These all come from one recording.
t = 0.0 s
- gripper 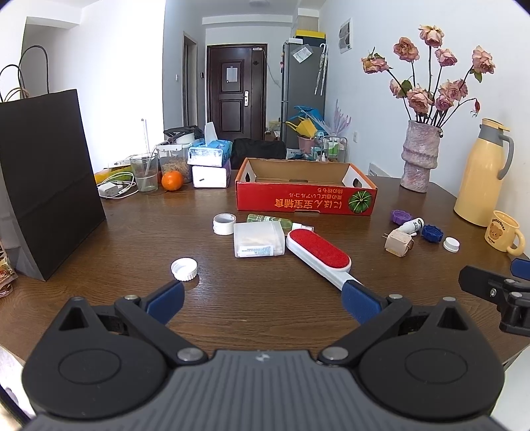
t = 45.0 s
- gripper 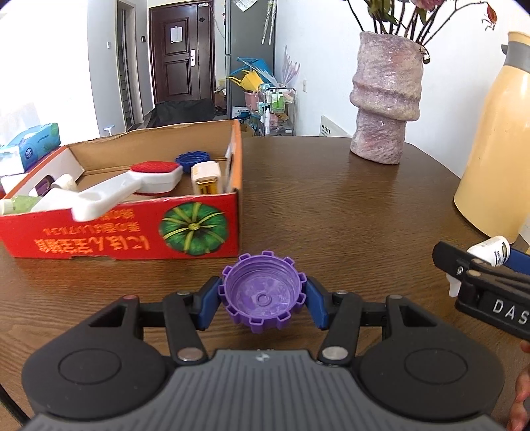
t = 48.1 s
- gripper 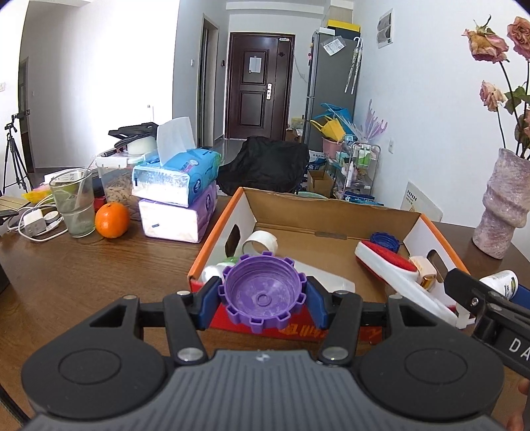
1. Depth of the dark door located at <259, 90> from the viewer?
around 404.8cm
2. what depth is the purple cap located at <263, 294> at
around 14.7cm
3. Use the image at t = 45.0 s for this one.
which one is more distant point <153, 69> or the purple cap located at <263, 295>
point <153, 69>
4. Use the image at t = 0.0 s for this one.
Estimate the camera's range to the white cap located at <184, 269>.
around 35.8cm
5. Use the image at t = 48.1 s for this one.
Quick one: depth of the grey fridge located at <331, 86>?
around 246.9cm
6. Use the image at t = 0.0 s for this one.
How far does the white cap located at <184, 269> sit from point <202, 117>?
around 451.6cm
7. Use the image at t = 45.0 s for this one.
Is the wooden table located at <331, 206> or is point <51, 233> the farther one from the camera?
the wooden table located at <331, 206>
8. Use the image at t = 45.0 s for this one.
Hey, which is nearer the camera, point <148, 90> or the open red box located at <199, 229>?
the open red box located at <199, 229>
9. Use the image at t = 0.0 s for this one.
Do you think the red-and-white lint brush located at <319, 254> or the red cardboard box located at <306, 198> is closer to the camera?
the red-and-white lint brush
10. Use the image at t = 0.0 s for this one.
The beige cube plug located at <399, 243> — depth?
around 40.7cm
